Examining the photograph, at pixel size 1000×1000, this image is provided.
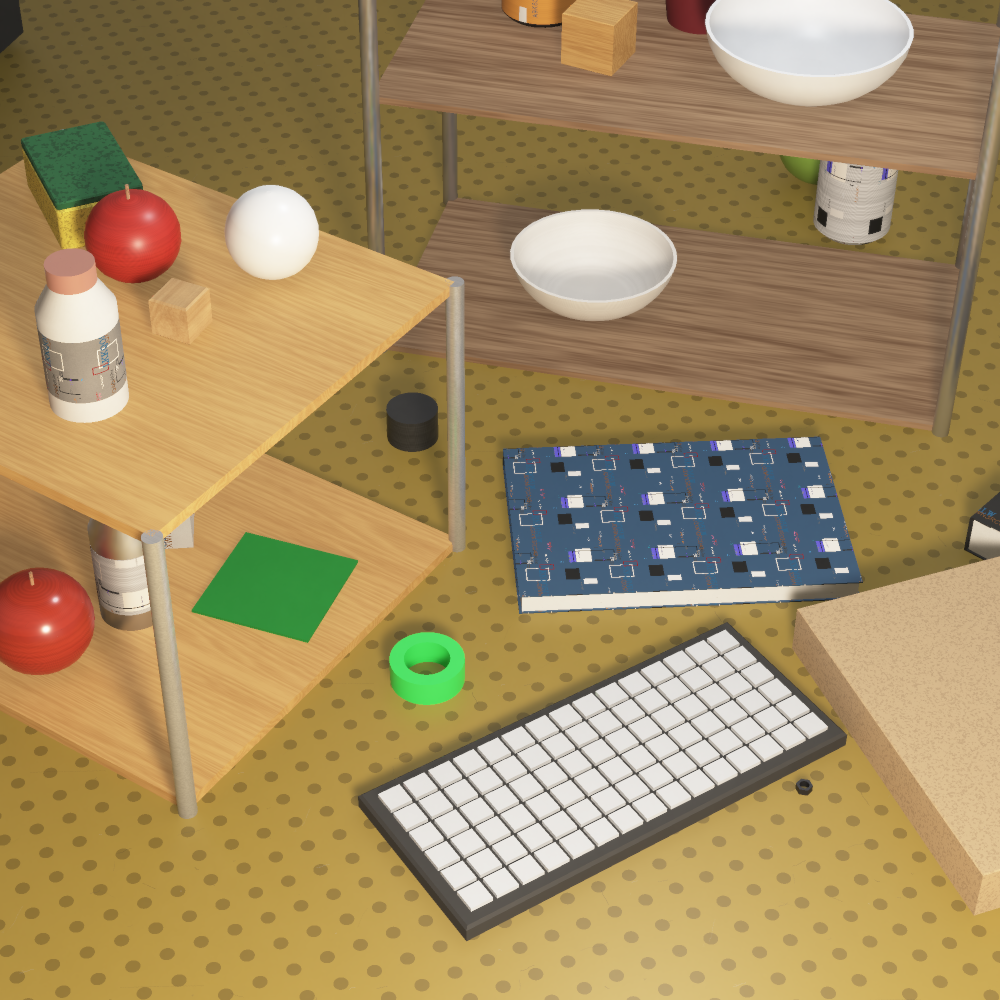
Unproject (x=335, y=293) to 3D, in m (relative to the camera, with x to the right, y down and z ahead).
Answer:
(-0.109, -0.137, 1.429)

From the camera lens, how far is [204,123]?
6.752 ft

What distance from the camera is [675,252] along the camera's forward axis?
1805 mm

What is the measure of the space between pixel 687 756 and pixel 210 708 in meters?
0.322

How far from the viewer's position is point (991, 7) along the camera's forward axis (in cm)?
224.9

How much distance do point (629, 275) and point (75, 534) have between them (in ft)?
1.776

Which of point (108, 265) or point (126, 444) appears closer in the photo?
point (126, 444)

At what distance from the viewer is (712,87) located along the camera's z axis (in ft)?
5.387

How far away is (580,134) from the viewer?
2.047 meters

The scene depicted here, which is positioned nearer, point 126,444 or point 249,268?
point 126,444

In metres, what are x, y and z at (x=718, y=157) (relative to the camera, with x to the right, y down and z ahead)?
(0.205, -0.321, 2.016)

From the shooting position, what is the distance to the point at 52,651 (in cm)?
143.9

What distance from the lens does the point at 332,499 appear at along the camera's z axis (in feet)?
5.317

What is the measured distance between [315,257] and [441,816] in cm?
38.8

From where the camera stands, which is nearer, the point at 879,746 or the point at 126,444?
the point at 126,444

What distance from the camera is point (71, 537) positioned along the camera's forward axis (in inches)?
62.43

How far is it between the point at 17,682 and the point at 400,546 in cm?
29.4
